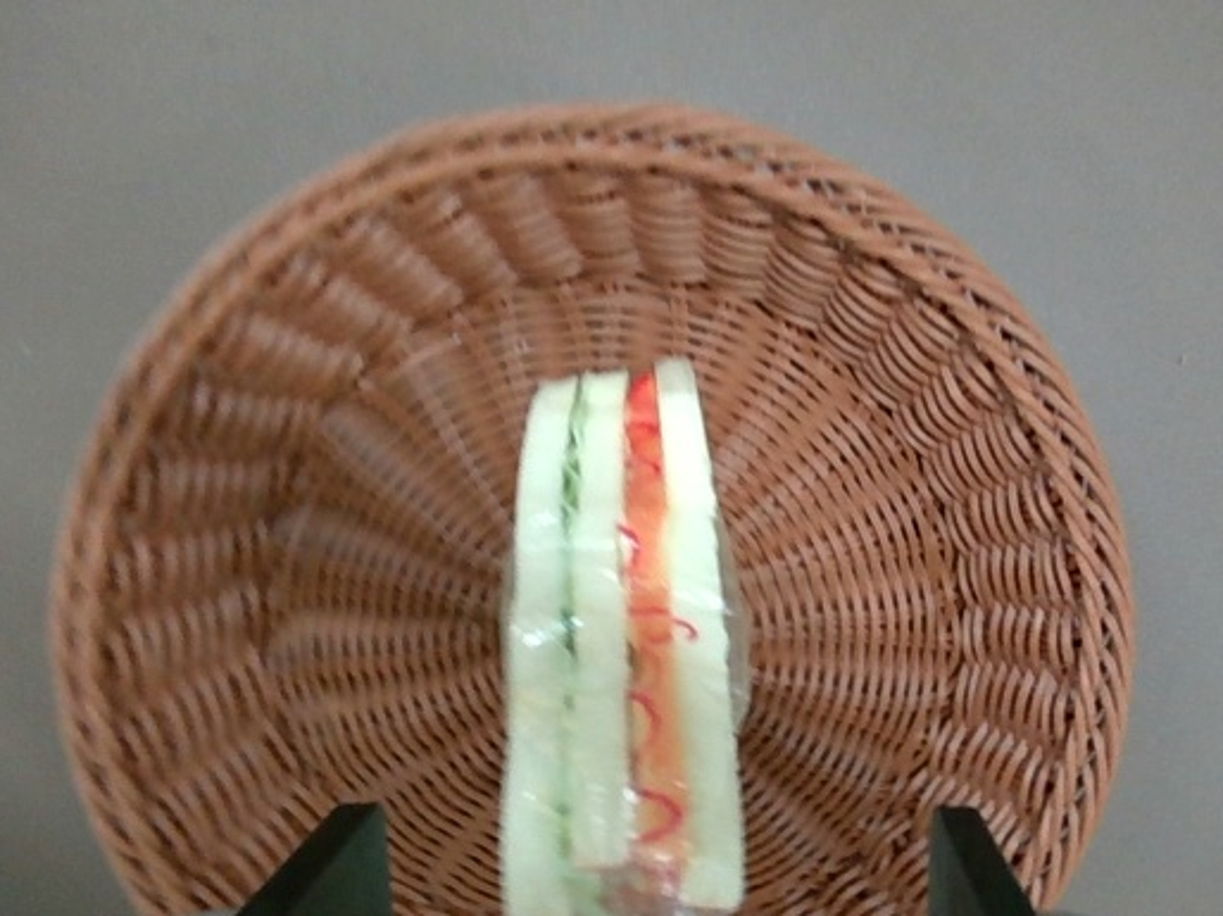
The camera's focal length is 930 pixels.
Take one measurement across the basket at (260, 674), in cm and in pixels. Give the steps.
Real size ≈ 28.8 cm
Edges: (55, 593), (1129, 593)
Size in the image = 1129 − 55 = 1074 px
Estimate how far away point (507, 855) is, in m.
0.19
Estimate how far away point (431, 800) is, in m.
0.29
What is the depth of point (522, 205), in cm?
24.8
